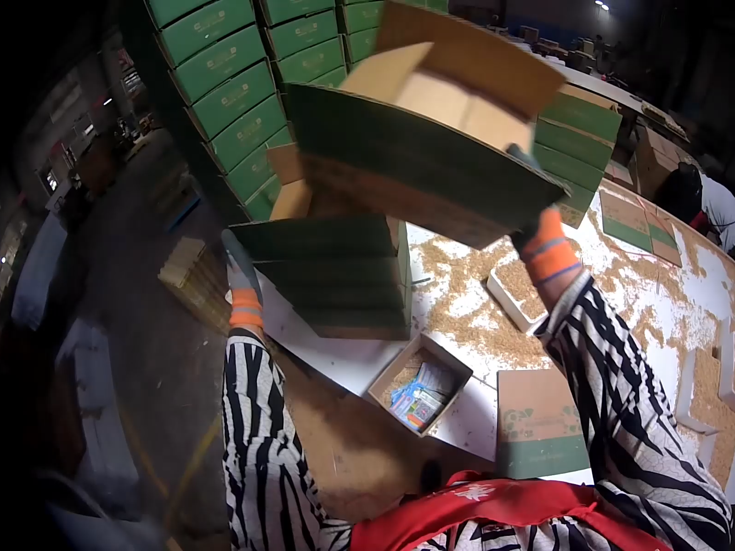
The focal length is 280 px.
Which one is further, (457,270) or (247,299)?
(457,270)

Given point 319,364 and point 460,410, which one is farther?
point 319,364

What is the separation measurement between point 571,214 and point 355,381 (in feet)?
2.968

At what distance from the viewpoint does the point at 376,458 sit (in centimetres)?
123.4

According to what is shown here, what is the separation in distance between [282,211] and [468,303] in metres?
0.537

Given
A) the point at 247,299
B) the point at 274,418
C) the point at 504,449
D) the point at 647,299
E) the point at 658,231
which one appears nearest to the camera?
the point at 274,418

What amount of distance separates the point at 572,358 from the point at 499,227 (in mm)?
169

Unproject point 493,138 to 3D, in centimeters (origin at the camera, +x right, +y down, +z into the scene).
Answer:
(14.0, -16.2, 27.9)

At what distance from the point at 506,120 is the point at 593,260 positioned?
2.506 feet

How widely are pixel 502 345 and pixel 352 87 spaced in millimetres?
665

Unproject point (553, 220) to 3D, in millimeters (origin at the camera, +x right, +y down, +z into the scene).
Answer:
(197, -62, 254)

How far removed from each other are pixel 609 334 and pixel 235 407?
444mm

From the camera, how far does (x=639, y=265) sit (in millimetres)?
688

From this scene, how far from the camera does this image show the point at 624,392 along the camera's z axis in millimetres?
184

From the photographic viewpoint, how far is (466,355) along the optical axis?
2.176 feet

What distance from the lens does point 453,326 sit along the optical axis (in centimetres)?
71.1

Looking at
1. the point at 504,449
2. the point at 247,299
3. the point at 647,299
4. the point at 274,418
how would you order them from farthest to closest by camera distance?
the point at 647,299, the point at 504,449, the point at 247,299, the point at 274,418

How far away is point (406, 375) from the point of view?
631 millimetres

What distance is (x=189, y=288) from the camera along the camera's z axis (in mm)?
1432

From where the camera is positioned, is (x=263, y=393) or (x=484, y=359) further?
(x=484, y=359)

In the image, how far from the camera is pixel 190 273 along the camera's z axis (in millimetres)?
1378

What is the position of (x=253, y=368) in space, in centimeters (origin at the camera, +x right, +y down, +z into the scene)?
(-15.7, 12.0, 34.3)

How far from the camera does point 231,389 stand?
1.049 feet
